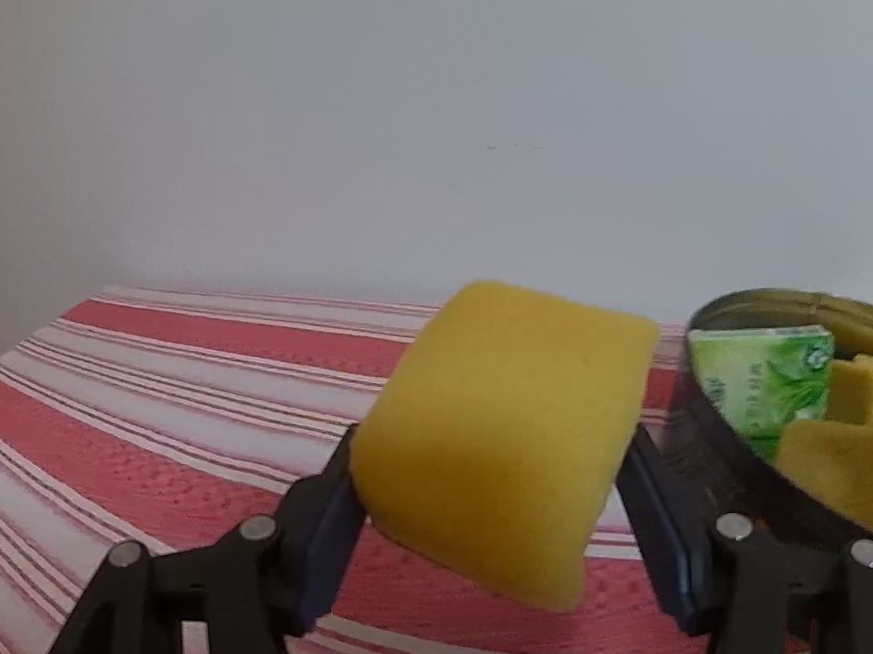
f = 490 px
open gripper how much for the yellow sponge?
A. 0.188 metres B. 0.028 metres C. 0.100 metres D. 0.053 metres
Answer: D. 0.053 metres
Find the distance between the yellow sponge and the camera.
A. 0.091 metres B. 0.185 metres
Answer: A. 0.091 metres
